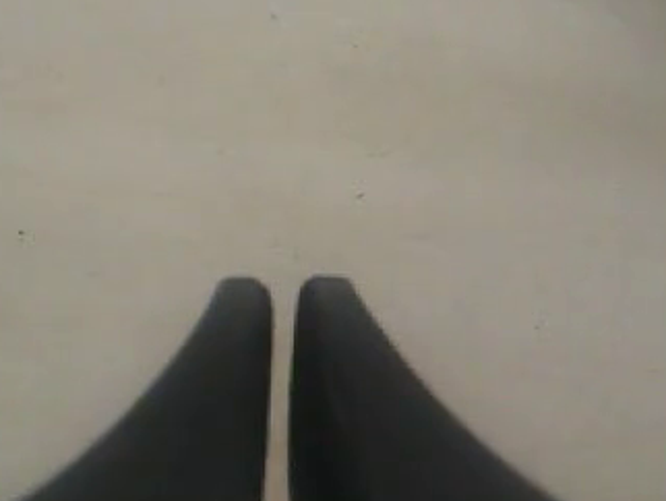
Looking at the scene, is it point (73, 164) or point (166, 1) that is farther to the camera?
point (166, 1)

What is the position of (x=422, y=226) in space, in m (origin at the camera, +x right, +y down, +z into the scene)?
(0.034, -0.009, 0.380)

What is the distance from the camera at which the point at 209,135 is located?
385 millimetres

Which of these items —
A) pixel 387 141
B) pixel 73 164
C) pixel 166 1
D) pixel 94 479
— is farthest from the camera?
pixel 166 1

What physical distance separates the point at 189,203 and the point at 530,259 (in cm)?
13.0

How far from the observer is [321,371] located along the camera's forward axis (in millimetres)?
95

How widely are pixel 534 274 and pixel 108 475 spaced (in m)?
0.318

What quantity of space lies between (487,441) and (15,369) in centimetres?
14.5

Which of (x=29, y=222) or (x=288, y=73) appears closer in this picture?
(x=29, y=222)

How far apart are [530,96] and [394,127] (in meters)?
0.078

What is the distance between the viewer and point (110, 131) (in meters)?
0.371

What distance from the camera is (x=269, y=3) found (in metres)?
0.455

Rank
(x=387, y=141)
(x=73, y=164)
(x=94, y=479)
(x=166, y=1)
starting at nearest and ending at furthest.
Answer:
(x=94, y=479), (x=73, y=164), (x=387, y=141), (x=166, y=1)

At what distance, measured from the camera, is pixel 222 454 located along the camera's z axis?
0.079m

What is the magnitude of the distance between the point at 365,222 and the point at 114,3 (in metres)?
0.155

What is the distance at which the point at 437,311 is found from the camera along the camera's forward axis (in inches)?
13.92

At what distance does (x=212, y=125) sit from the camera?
38.8 cm

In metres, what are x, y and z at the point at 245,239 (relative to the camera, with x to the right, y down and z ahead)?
(-0.031, -0.004, 0.353)

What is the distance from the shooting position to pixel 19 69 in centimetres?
38.2

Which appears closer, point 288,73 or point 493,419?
point 493,419

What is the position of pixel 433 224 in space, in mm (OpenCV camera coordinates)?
(38, -10, 382)

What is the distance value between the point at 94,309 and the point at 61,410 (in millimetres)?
37

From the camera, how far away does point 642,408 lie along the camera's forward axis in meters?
0.348
